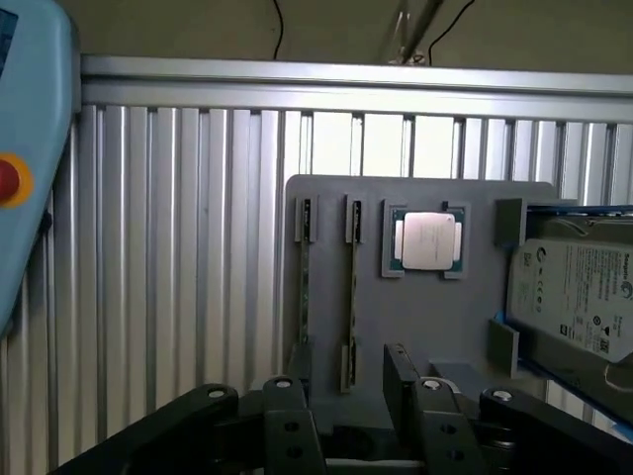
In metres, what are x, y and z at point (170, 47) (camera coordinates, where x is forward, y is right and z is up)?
(1.110, -0.417, 0.559)

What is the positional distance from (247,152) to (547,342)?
0.811 feet

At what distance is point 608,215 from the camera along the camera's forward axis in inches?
8.09

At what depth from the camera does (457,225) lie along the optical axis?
28.7 cm

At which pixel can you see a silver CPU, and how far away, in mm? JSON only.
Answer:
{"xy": [428, 240], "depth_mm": 286}

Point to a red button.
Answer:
(7, 180)

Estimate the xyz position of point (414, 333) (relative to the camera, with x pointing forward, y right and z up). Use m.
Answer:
(0.304, 0.078, -0.072)

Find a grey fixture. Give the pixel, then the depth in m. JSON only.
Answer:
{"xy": [424, 327], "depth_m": 0.304}

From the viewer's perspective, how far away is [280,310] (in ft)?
1.013

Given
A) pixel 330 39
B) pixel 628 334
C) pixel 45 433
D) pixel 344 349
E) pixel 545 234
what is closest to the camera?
pixel 628 334

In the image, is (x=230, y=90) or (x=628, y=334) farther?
(x=230, y=90)

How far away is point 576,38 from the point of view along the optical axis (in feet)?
3.664

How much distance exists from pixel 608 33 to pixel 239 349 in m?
1.400

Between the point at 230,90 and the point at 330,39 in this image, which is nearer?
the point at 230,90

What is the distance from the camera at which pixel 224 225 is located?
306mm

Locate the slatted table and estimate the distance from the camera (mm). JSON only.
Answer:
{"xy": [177, 248], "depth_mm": 306}

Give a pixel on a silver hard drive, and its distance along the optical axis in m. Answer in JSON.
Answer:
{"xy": [584, 297], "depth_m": 0.215}

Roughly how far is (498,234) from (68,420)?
37.2cm

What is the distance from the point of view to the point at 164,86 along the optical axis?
298 mm

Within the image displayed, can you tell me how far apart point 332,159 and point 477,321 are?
16.9 cm

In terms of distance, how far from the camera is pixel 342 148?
30.2 centimetres

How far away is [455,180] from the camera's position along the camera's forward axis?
297 mm
